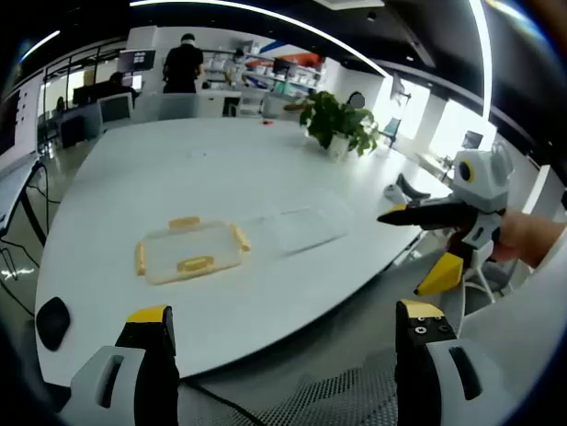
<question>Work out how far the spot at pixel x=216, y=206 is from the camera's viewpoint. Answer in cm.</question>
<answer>41.3 centimeters</answer>
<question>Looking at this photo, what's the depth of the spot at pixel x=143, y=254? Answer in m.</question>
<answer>0.268 meters</answer>
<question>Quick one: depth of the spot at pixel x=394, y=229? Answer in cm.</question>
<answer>51.4 centimeters</answer>
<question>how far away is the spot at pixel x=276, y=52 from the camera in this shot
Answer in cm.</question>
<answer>407.8 centimeters</answer>
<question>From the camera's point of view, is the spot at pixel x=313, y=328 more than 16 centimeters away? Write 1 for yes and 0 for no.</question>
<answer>1</answer>
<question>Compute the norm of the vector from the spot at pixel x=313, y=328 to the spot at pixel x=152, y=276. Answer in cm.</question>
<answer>26.3 centimeters</answer>
